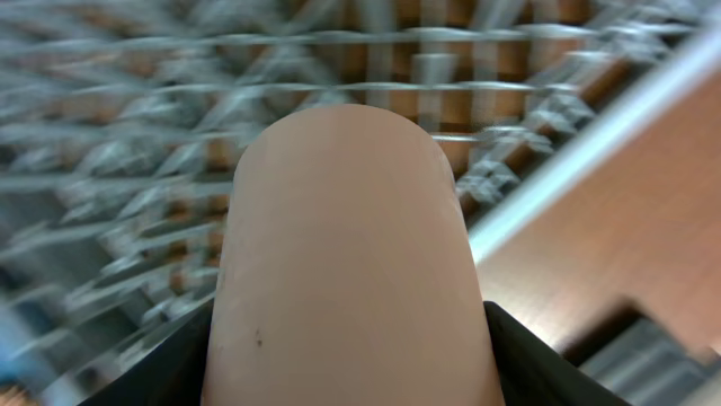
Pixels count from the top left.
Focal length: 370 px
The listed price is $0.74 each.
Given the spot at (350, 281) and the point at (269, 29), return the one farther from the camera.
The point at (269, 29)
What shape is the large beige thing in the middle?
It's roughly a cylinder with a rounded end, a bit narrower towards the top.
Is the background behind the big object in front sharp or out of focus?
out of focus
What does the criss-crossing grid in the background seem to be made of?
It looks like it's made of silvery metal wire.
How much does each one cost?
$0.74
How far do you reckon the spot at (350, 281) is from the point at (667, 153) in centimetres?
30.2 centimetres
